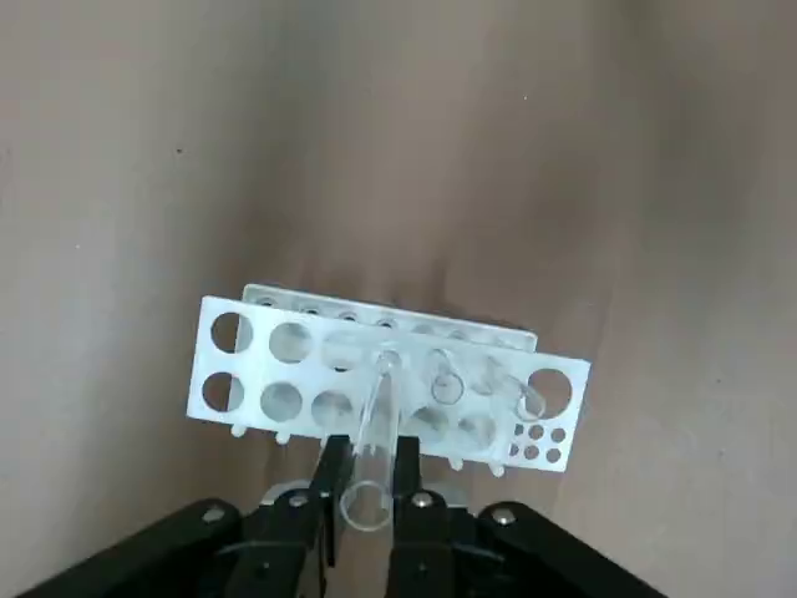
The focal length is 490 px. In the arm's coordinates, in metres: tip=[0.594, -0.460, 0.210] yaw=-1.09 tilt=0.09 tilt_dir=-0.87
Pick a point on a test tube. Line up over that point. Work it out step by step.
Test tube: at (366, 501)
Going straight down, the gripper lands at: (375, 462)
Gap right in the image ≈ -0.004 m
Gap up in the image ≈ 0.002 m
Image right, in the arm's axes = (cos(yaw), sin(yaw)) = (cos(-1.09), sin(-1.09)) = (0.462, -0.887)
Image up, in the arm's axes = (-sin(yaw), cos(yaw)) = (0.887, 0.462)
Move = gap right × image right + gap up × image up = -0.004 × (0.462, -0.887) + 0.002 × (0.887, 0.462) = (0.000, 0.004) m
New position = tip + move = (0.594, -0.460) + (0.000, 0.004) = (0.594, -0.456) m
Length of the move = √(0.000² + 0.004²) = 0.004 m
Lined up to begin with (within 0.02 m)? 0.004 < 0.02, so yes
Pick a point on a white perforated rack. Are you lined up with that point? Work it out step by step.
White perforated rack: at (300, 368)
Going straight down, the gripper lands at: (375, 462)
Gap right in the image ≈ -0.038 m
Gap up in the image ≈ 0.004 m
Image right, in the arm's axes = (cos(yaw), sin(yaw)) = (cos(-1.09), sin(-1.09)) = (0.462, -0.887)
Image up, in the arm's axes = (-sin(yaw), cos(yaw)) = (0.887, 0.462)
Move = gap right × image right + gap up × image up = -0.038 × (0.462, -0.887) + 0.004 × (0.887, 0.462) = (-0.014, 0.036) m
New position = tip + move = (0.594, -0.460) + (-0.014, 0.036) = (0.580, -0.424) m
Length of the move = √((-0.014)² + 0.036²) = 0.039 m
Lined up (within 0.02 m)? 0.039 ≥ 0.02, so no
